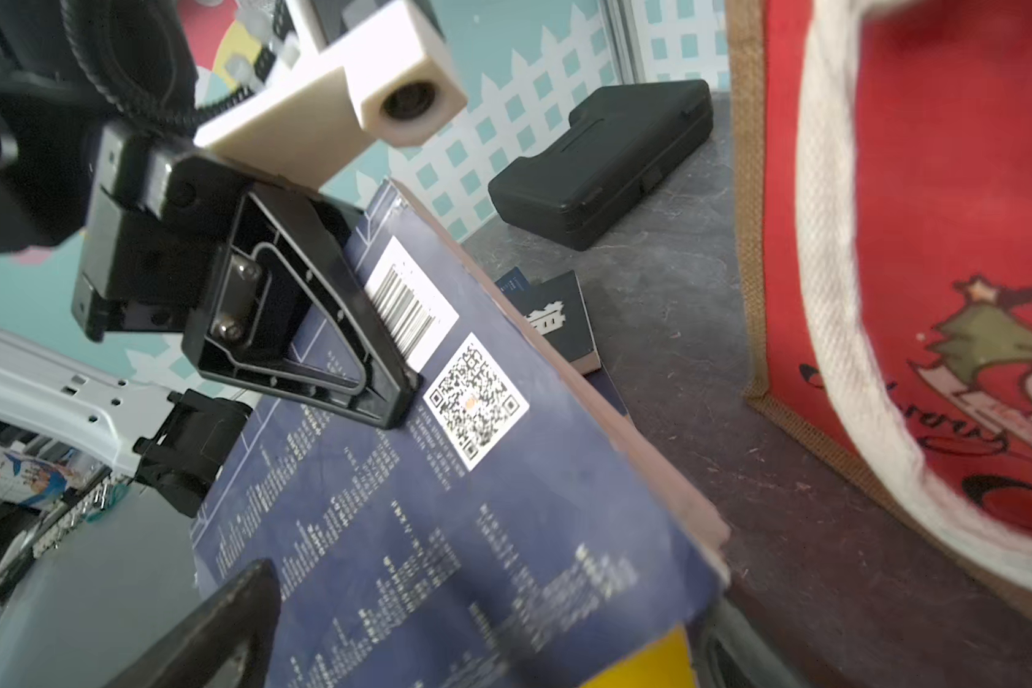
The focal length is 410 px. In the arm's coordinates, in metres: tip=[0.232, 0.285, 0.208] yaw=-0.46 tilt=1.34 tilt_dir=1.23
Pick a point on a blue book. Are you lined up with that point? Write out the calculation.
Blue book: at (485, 555)
Spot straight below the gripper: (490, 597)
Error right in the picture: about 0.001 m
Error up in the picture: about 0.007 m
Picture right, in the arm's axes = (cos(yaw), sin(yaw)) = (cos(-0.46), sin(-0.46)) = (0.896, -0.444)
Picture up, in the arm's axes = (-sin(yaw), cos(yaw)) = (0.444, 0.896)
Move = error right * picture right + error up * picture up = 0.001 * (0.896, -0.444) + 0.007 * (0.444, 0.896) = (0.004, 0.006) m
Target = tip + move = (0.232, 0.285) + (0.004, 0.006) = (0.236, 0.291) m
Length of the move = sqrt(0.004^2 + 0.006^2) = 0.007 m
Lined up (within 0.02 m)? 0.007 < 0.02, so yes
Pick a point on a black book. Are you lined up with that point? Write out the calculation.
Black book: at (550, 305)
Spot straight below the gripper: (490, 597)
Error right in the picture: about -0.001 m
Error up in the picture: about 0.300 m
Picture right, in the arm's axes = (cos(yaw), sin(yaw)) = (cos(-0.46), sin(-0.46)) = (0.896, -0.444)
Picture up, in the arm's axes = (-sin(yaw), cos(yaw)) = (0.444, 0.896)
Move = error right * picture right + error up * picture up = -0.001 * (0.896, -0.444) + 0.300 * (0.444, 0.896) = (0.132, 0.269) m
Target = tip + move = (0.232, 0.285) + (0.132, 0.269) = (0.364, 0.554) m
Length of the move = sqrt(0.132^2 + 0.269^2) = 0.300 m
Lined up (within 0.02 m)? 0.300 >= 0.02, so no
